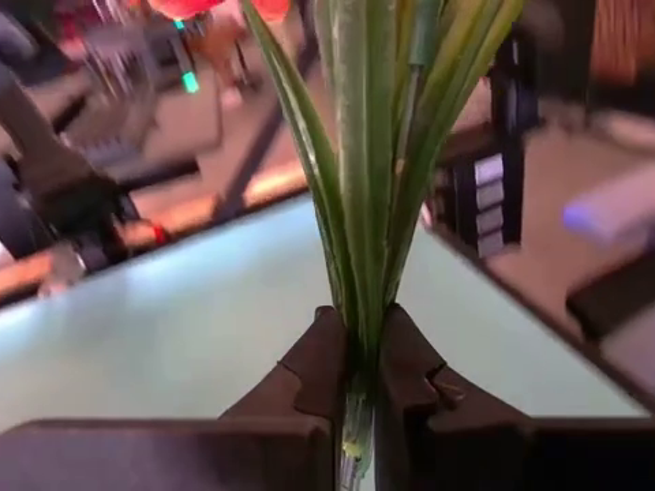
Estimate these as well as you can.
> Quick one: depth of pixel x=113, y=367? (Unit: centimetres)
42.1cm.
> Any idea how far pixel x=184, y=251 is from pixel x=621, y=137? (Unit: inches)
103.8in.
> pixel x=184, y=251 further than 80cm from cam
No.
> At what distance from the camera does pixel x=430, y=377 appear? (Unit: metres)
0.070m.
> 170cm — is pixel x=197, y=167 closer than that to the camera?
Yes.
